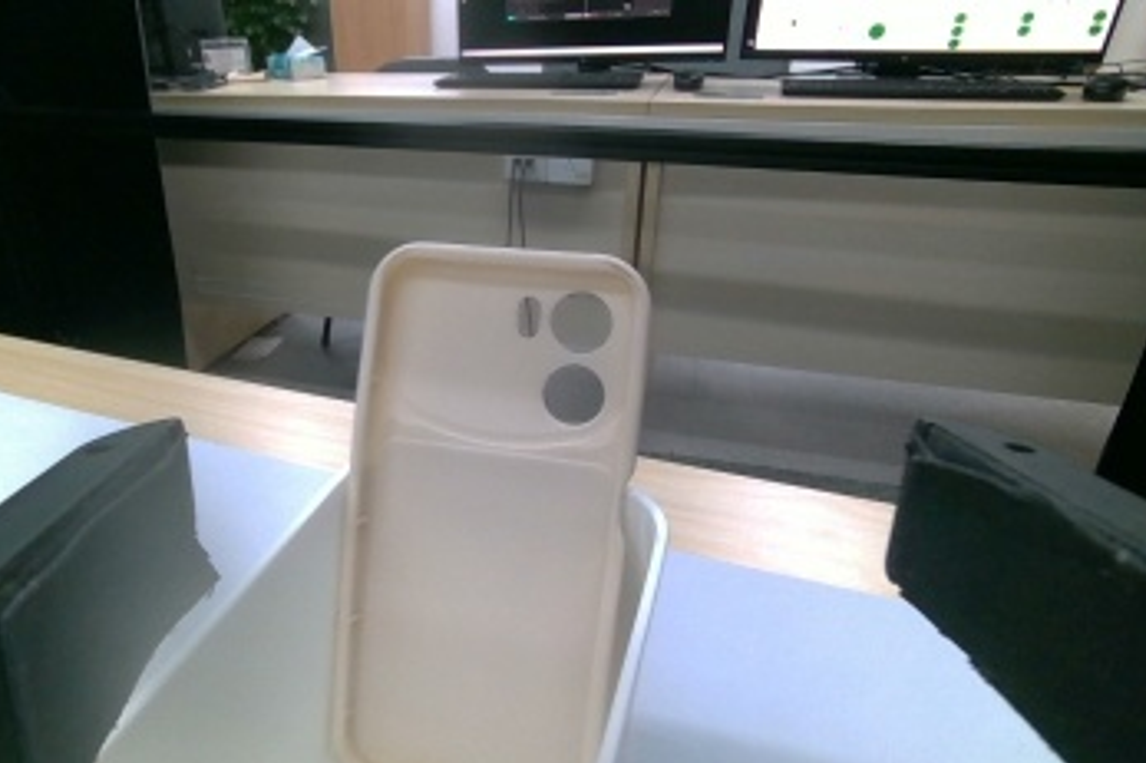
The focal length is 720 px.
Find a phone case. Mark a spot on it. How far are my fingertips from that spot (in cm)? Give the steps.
Where the fingertips would meet: pixel (531, 436), depth ≈ 11.2 cm
Phone case: pixel (503, 371), depth ≈ 21.4 cm
Ahead = object depth - fingertip depth = 21.4 - 11.2 = 10.2 cm
Right of the fingertips ≈ 0.0 cm
Down from the fingertips ≈ -1.3 cm
Total distance = √(ahead² + right² + down²) = √(10.2² + 0.0² + (-1.3)²) = 10.3 cm
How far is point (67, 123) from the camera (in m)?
1.270
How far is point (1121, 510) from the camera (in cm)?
6.8
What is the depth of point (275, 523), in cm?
34.4
